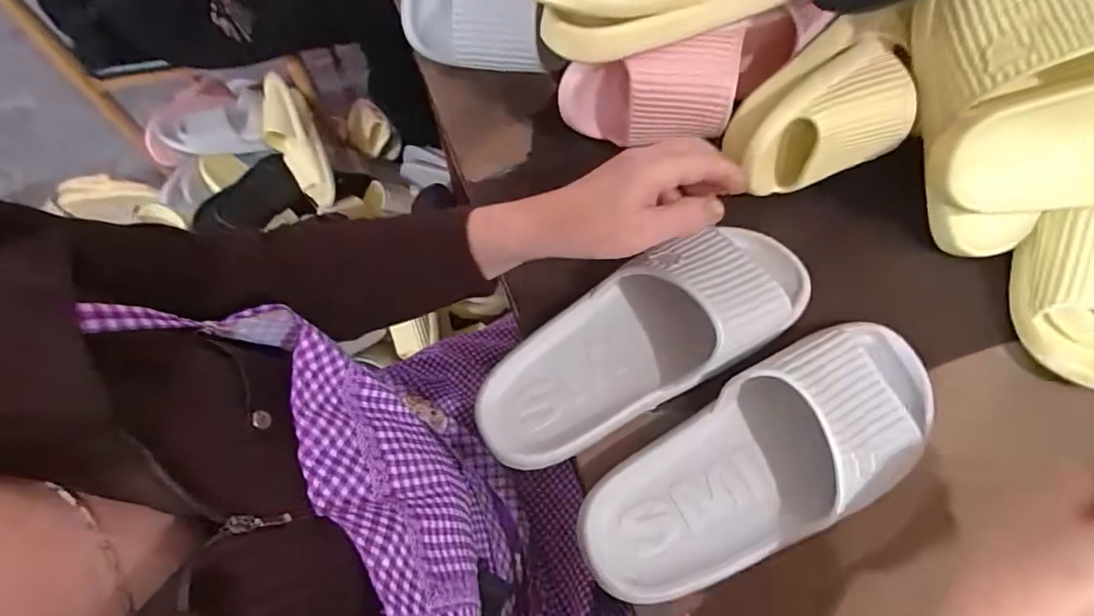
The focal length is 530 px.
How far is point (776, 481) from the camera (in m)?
0.317
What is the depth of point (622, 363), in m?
0.349
